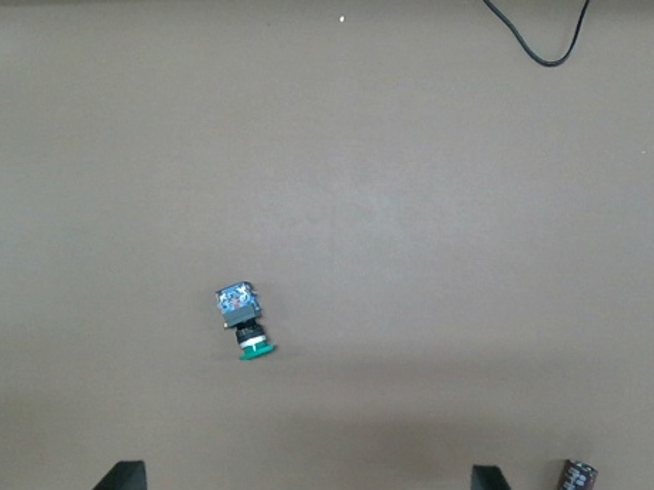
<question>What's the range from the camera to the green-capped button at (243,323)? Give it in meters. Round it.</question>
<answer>roughly 0.58 meters</answer>
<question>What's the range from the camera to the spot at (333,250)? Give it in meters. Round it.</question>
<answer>roughly 0.60 meters</answer>
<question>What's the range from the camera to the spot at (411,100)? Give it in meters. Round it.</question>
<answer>roughly 0.60 meters</answer>
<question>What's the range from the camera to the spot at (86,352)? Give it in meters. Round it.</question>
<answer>roughly 0.62 meters</answer>
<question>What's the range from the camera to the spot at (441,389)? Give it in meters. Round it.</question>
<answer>roughly 0.58 meters</answer>
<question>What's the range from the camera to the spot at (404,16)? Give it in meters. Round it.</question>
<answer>roughly 0.60 meters</answer>
